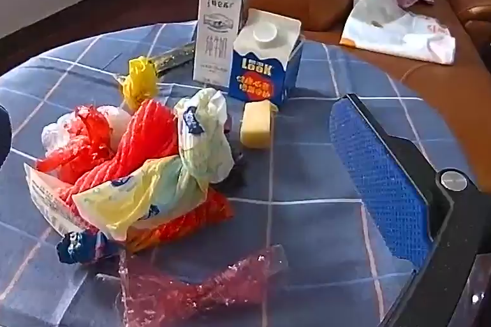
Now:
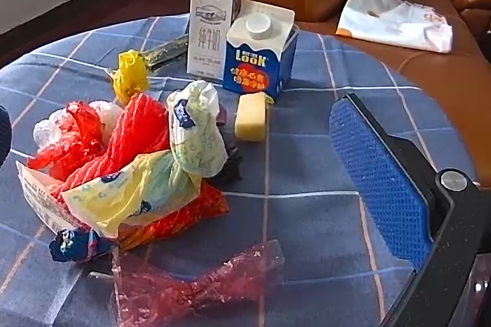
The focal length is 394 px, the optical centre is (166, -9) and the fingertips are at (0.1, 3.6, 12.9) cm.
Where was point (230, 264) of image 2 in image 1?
[235, 267]
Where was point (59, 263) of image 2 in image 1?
[66, 264]
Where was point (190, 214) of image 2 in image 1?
[196, 218]
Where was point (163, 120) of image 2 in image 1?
[172, 126]
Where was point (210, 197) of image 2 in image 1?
[216, 202]
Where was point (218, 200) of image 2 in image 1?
[223, 205]
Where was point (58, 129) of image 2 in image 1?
[66, 132]
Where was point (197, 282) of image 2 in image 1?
[203, 284]
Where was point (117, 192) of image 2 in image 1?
[127, 196]
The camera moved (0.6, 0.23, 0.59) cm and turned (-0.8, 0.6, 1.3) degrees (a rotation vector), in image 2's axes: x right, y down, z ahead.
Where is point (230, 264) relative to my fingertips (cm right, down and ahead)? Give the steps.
Same point in image 1: (235, 267)
Lens distortion: too large to triangulate
Depth by eye ~ 20.7 cm
Right of the camera ~ 4.2 cm
Down from the camera ~ 17.6 cm
From the fingertips = (right, down, depth) - fingertips = (4.2, 17.6, 20.7) - (0.1, 3.6, 12.9) = (4.1, 14.0, 7.8) cm
Between the fingers? no
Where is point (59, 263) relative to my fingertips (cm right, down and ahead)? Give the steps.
Same point in image 1: (66, 264)
Lens distortion: too large to triangulate
Depth by eye ~ 23.4 cm
Right of the camera ~ -8.0 cm
Down from the camera ~ 20.3 cm
From the fingertips = (right, down, depth) - fingertips = (-8.0, 20.3, 23.4) - (0.1, 3.6, 12.9) = (-8.1, 16.7, 10.5) cm
Between the fingers? no
